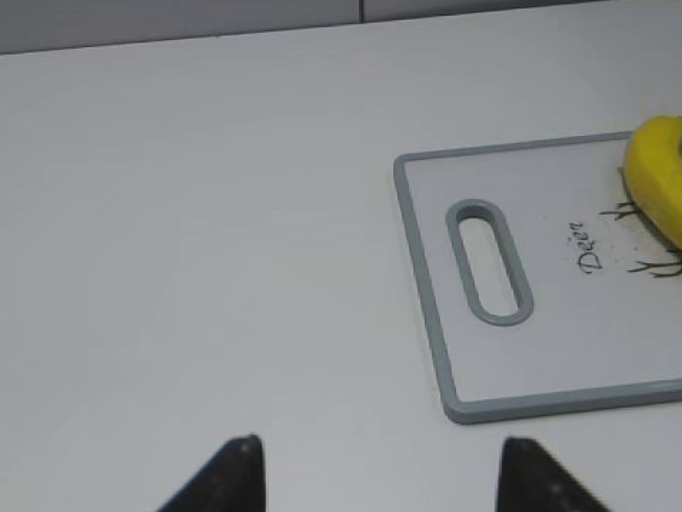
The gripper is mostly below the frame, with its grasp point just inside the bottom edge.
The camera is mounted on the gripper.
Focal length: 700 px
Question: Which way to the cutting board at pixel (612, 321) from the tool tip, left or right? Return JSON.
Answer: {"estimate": "right"}

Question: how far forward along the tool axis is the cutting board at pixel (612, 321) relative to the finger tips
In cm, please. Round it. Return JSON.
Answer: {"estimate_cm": 28}

